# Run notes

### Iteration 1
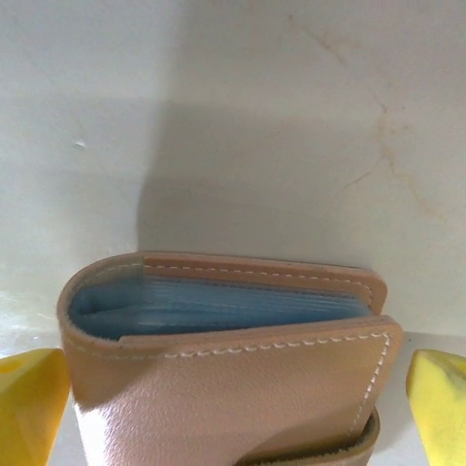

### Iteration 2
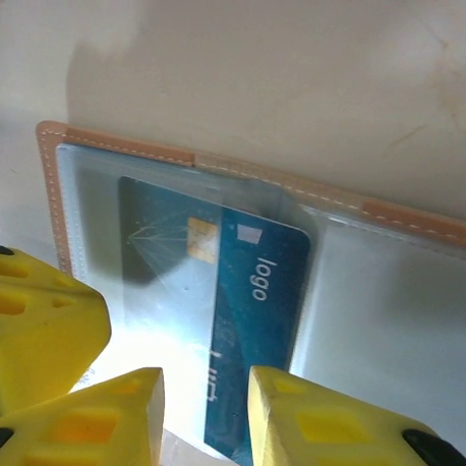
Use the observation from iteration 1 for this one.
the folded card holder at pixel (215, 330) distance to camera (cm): 8.1
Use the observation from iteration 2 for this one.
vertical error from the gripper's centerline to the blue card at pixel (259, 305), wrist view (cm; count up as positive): +1.5
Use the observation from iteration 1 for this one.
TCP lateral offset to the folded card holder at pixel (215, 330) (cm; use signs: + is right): -0.5
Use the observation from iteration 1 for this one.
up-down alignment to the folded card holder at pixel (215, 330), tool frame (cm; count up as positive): +1.7
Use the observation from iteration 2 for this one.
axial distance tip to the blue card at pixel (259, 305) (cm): 1.2
